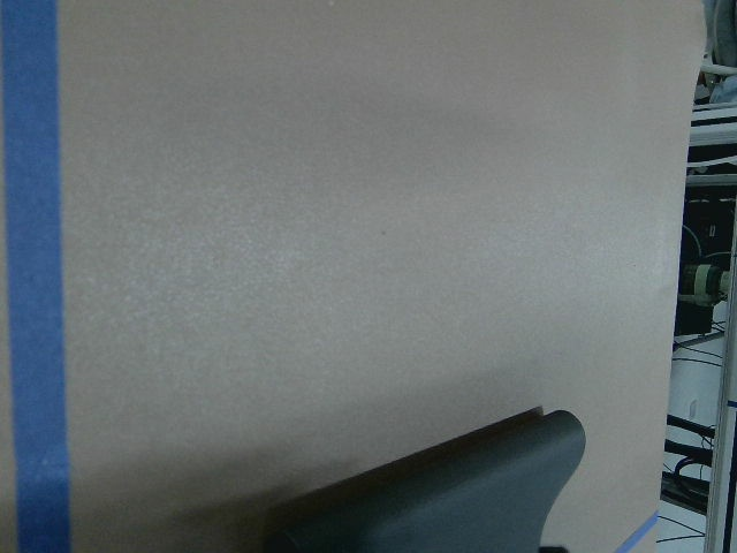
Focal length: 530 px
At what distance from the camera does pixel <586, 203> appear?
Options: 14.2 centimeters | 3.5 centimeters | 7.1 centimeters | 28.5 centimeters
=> 28.5 centimeters
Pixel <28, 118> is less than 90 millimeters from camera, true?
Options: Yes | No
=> No
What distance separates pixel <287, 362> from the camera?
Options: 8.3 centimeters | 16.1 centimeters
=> 16.1 centimeters
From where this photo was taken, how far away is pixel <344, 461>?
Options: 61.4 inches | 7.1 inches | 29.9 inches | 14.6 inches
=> 7.1 inches
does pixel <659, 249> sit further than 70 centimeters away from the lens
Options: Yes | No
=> No
